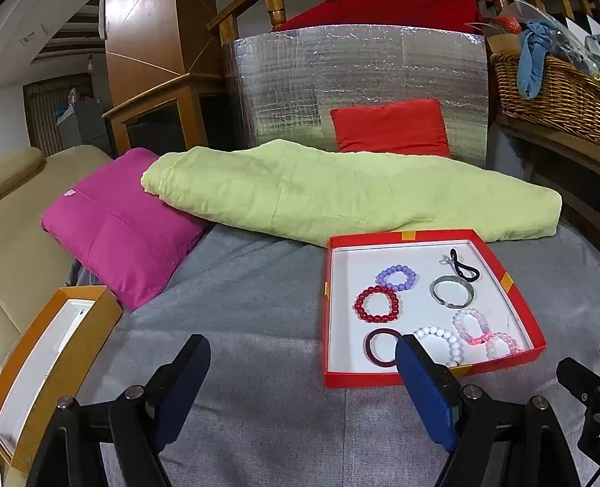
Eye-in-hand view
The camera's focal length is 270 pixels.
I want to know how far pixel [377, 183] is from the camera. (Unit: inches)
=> Depth: 19.4 in.
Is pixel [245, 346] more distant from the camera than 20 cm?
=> yep
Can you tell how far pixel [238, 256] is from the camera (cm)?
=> 47.7 cm from the camera.
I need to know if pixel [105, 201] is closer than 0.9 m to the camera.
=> yep
